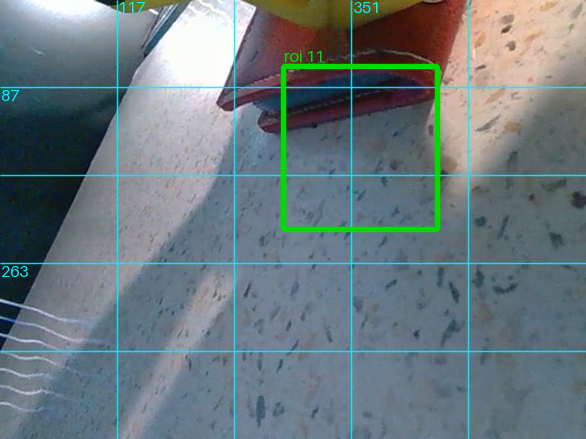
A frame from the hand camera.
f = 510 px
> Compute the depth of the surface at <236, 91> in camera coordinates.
around 12.6 centimeters
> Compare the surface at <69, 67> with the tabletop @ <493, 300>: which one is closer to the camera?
the tabletop @ <493, 300>
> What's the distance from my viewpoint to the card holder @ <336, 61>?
around 8.6 centimeters
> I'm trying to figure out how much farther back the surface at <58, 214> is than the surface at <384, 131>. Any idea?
around 57.2 centimeters
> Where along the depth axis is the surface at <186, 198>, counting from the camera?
around 18.8 centimeters
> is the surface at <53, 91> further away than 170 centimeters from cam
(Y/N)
N
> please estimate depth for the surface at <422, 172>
around 7.7 centimeters
